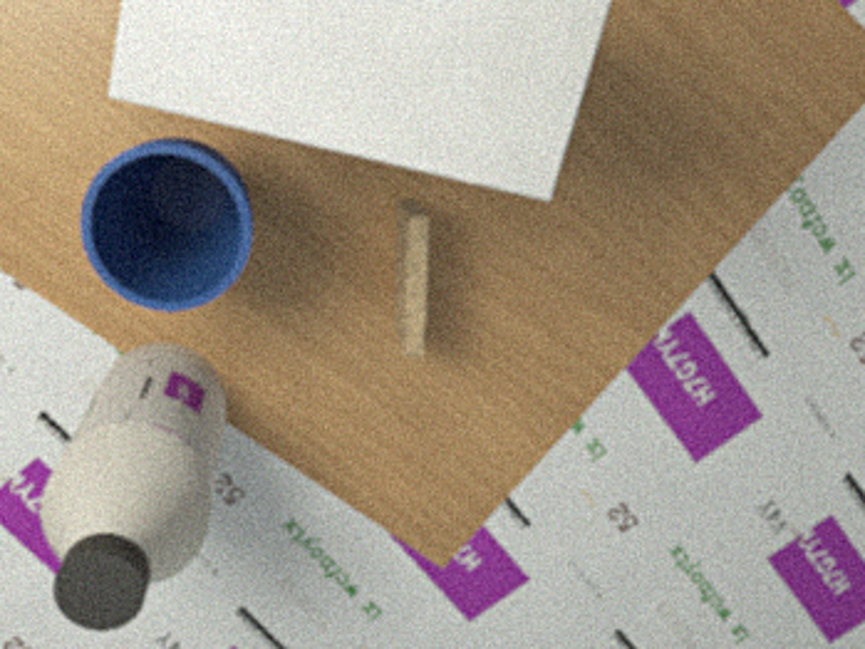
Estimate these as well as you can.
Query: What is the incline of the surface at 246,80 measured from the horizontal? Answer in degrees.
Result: ~0°.
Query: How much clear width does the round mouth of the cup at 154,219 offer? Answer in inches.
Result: ~2.2 in.
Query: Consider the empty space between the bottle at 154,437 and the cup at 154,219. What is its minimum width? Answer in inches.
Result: ~1.7 in.
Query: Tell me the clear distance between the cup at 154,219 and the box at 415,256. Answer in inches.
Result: ~2.6 in.
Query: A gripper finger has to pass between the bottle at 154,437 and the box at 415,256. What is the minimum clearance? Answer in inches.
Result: ~3.5 in.
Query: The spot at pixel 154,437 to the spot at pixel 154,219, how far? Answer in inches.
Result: ~4.6 in.
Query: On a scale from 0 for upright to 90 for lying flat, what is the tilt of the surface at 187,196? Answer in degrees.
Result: ~90°.
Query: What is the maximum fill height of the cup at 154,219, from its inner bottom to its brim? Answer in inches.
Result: ~3.5 in.
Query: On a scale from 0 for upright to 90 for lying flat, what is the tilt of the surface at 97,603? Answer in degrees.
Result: ~90°.
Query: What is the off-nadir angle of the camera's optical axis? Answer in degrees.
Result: ~19°.
